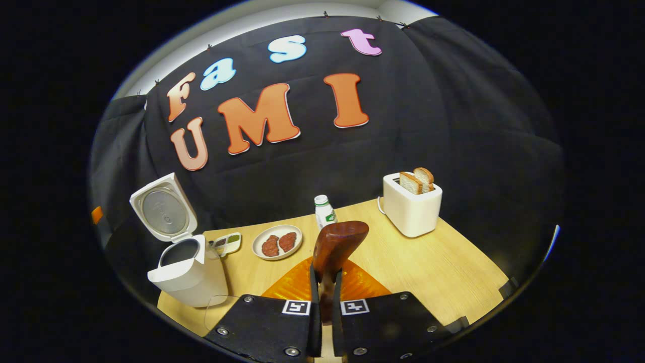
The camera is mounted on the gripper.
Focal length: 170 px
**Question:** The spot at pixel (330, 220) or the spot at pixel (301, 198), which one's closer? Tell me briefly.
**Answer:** The spot at pixel (330, 220) is closer to the camera.

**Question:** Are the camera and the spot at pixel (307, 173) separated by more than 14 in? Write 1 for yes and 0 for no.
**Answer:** 1

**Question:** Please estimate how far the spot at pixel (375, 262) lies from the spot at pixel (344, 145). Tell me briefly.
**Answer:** Somewhere around 21 in.

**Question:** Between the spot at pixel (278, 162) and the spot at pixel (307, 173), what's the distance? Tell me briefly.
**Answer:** approx 6 in

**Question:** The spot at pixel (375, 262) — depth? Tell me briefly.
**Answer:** Around 15 in.

